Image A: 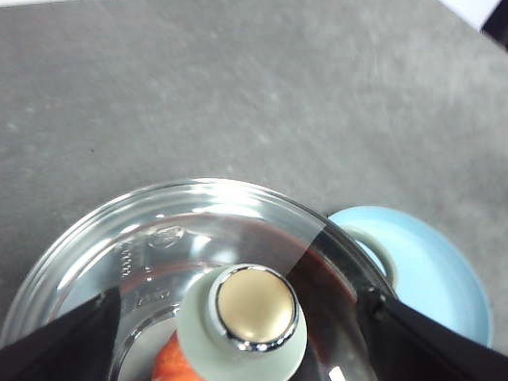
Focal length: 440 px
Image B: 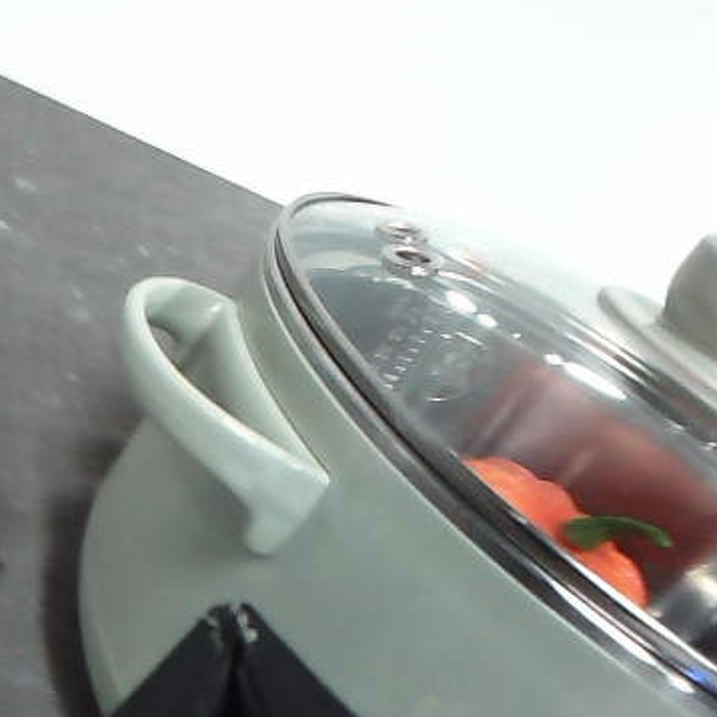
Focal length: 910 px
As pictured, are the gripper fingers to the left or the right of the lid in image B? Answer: left
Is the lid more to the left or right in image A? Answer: left
